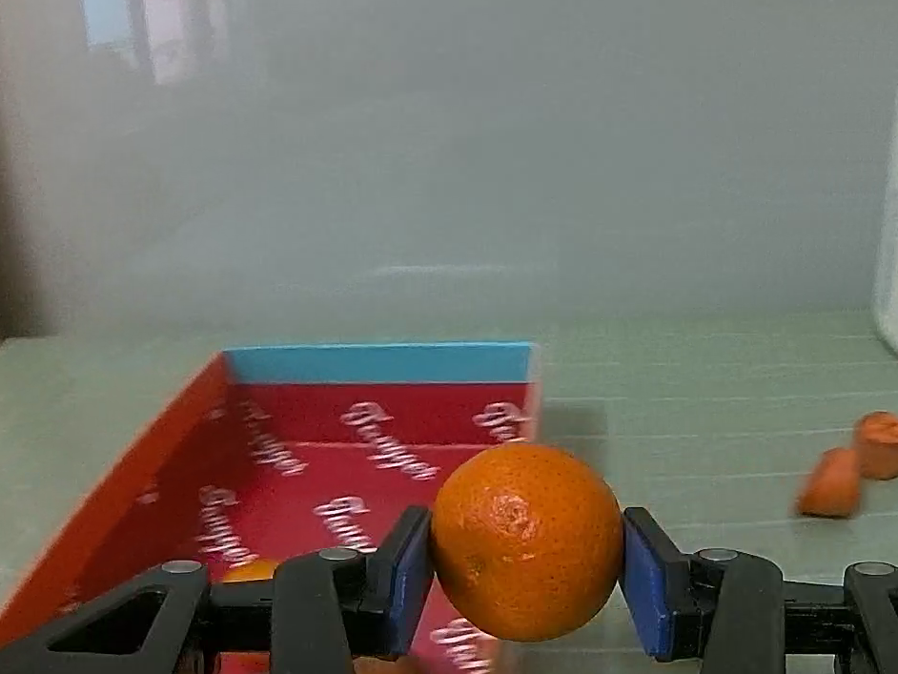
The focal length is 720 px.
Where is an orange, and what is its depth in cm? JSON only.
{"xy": [525, 541], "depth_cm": 12.5}
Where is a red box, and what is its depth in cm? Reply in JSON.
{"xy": [299, 486], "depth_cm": 33.0}
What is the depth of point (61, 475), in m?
0.345
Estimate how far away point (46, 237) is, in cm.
54.0
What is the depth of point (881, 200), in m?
0.441
